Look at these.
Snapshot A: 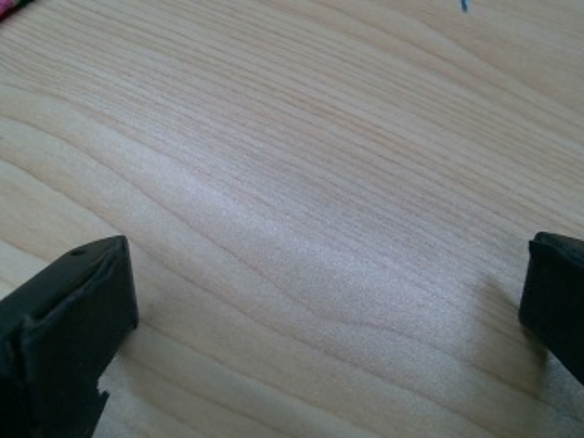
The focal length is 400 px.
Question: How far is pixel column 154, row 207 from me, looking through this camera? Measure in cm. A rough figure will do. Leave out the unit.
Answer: 11

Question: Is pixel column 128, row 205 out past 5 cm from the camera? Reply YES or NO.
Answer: YES

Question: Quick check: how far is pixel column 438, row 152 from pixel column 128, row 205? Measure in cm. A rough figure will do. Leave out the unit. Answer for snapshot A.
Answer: 9

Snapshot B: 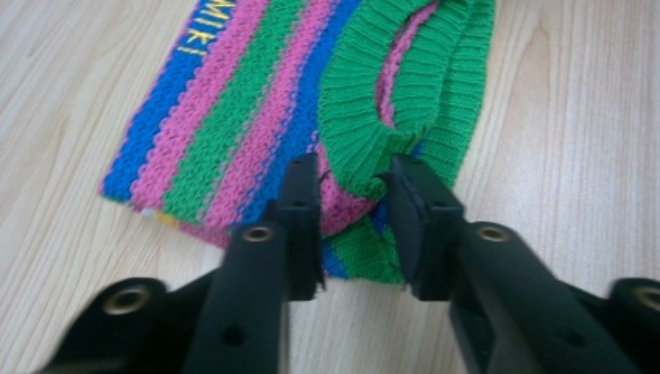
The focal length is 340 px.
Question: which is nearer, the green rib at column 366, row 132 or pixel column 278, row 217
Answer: pixel column 278, row 217

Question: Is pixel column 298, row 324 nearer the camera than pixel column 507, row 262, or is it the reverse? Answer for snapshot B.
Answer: pixel column 507, row 262

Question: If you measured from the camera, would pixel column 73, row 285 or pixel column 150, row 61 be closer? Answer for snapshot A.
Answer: pixel column 73, row 285

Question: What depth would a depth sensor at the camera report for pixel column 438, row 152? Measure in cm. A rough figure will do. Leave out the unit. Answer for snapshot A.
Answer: 12

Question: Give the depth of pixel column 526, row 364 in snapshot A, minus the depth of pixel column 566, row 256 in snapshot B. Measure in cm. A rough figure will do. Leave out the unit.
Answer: -2

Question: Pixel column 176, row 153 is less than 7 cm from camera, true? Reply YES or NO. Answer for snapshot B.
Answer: NO

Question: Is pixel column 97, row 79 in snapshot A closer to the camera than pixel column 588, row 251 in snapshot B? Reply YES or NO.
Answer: NO

